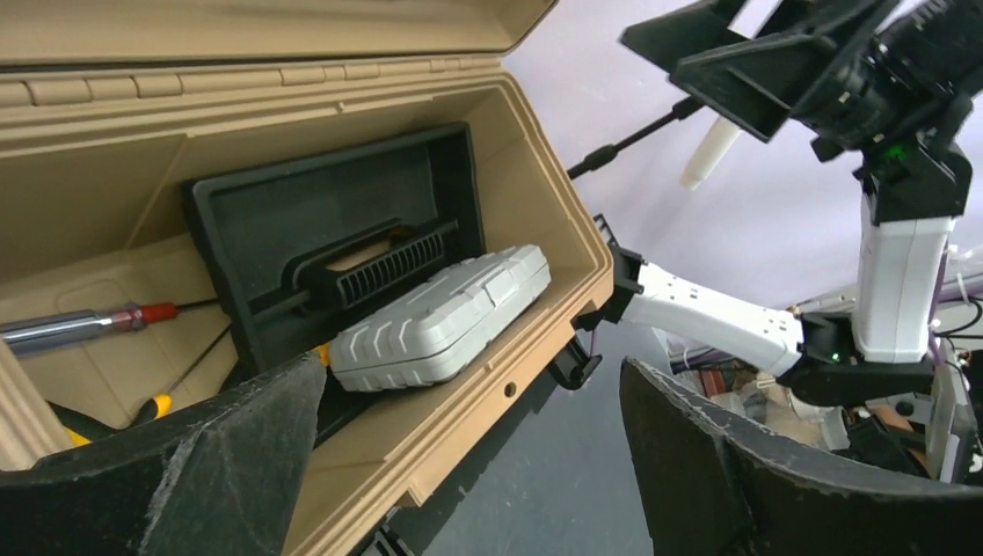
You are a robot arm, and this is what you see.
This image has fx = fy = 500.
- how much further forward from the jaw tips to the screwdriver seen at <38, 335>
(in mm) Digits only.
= 95
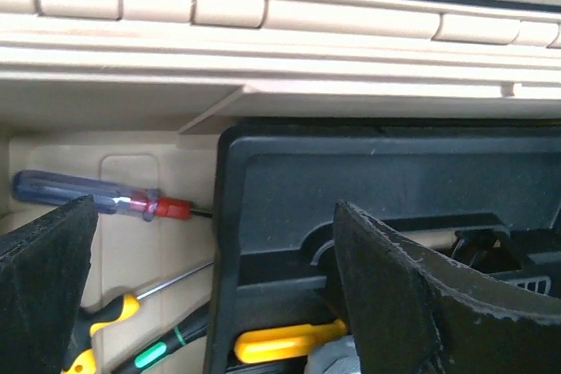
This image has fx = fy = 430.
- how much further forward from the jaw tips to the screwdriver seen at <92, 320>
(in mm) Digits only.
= 11
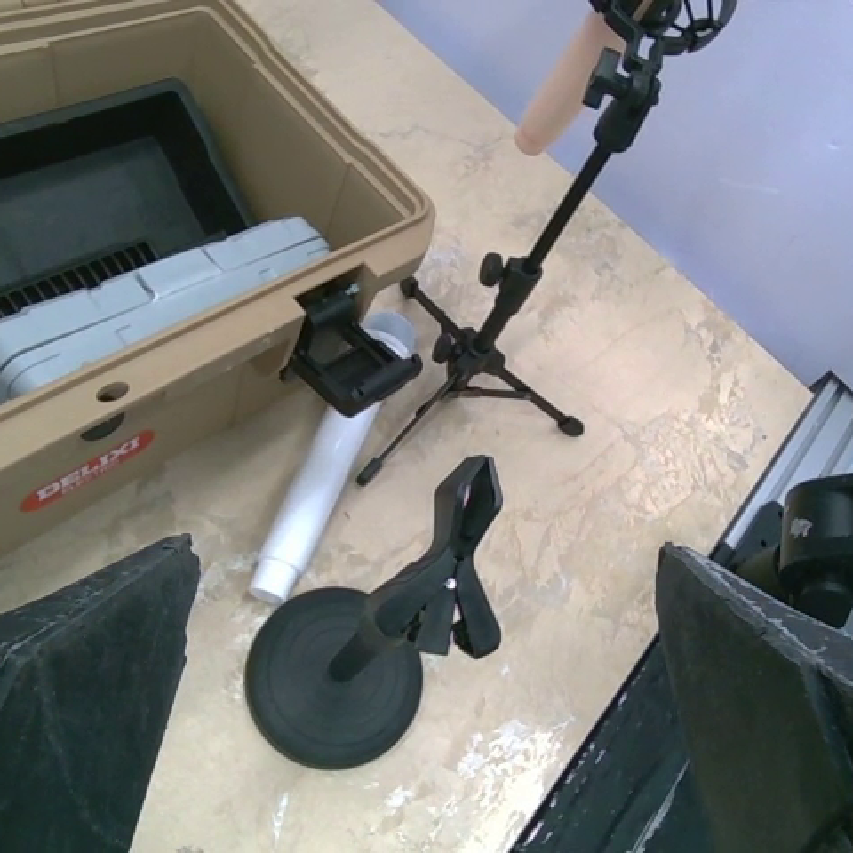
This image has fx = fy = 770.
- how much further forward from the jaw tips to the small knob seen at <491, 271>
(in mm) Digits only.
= 326
